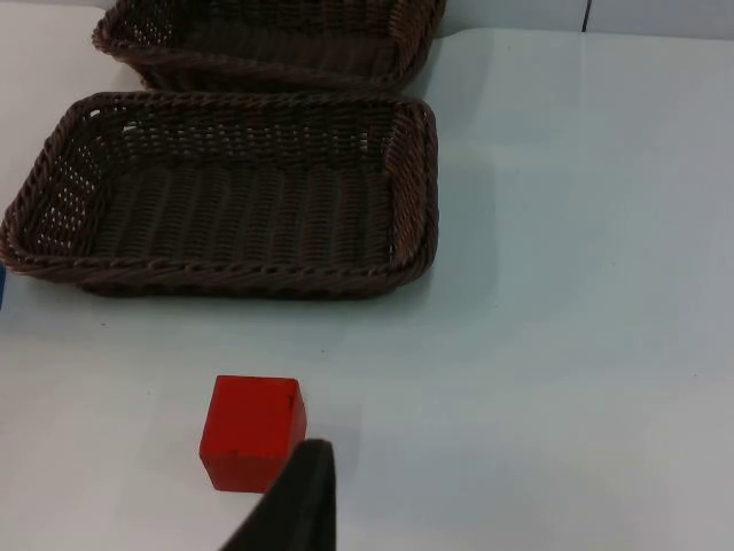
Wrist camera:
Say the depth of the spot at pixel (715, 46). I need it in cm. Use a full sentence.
The distance from the camera to the spot at pixel (715, 46) is 68.8 cm.

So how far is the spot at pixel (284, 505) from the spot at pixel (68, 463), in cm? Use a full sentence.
The spot at pixel (68, 463) lies at a distance from the spot at pixel (284, 505) of about 38.5 cm.

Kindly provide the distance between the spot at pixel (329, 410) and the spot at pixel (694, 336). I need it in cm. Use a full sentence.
The spot at pixel (329, 410) and the spot at pixel (694, 336) are 24.6 cm apart.

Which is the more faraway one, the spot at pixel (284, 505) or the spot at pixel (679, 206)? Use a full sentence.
Of the spot at pixel (284, 505) and the spot at pixel (679, 206), the more remote from the camera is the spot at pixel (679, 206).

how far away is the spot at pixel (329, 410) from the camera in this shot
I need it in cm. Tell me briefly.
The spot at pixel (329, 410) sits 44.3 cm from the camera.

